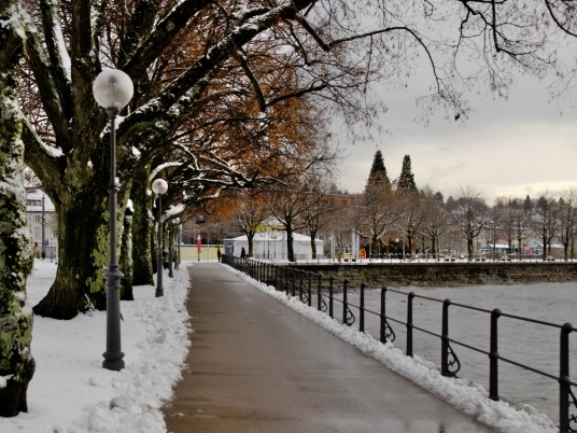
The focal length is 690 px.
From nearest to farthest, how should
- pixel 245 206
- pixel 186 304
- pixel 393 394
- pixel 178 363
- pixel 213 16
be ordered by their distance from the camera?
pixel 393 394 → pixel 178 363 → pixel 213 16 → pixel 186 304 → pixel 245 206

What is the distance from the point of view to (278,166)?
2674cm

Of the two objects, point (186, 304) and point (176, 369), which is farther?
point (186, 304)

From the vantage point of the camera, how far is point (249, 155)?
2702cm

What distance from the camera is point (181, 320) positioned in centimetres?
1518

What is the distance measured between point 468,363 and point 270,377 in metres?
10.0

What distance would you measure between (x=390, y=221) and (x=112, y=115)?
71774 mm

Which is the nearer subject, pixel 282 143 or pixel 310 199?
pixel 282 143

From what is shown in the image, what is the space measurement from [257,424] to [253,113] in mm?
14485

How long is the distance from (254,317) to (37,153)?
7144 millimetres

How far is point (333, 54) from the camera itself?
15.0 metres

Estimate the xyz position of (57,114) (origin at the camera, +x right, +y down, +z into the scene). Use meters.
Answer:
(-4.03, -1.77, 12.01)

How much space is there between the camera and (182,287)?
2708 cm

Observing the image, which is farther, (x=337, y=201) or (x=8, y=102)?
(x=337, y=201)

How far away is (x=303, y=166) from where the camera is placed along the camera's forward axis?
29098 millimetres

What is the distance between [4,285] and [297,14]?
21.9ft

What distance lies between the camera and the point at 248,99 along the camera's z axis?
19476mm

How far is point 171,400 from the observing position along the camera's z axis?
7829 millimetres

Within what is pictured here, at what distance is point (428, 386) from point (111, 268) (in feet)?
14.1

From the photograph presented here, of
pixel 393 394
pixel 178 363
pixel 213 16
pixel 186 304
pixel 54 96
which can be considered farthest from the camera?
pixel 186 304

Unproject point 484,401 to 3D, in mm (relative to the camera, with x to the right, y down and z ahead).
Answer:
(2144, 2012, 7694)

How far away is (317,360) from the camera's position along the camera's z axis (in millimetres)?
10821

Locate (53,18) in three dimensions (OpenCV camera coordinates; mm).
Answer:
(-3874, -3252, 11277)
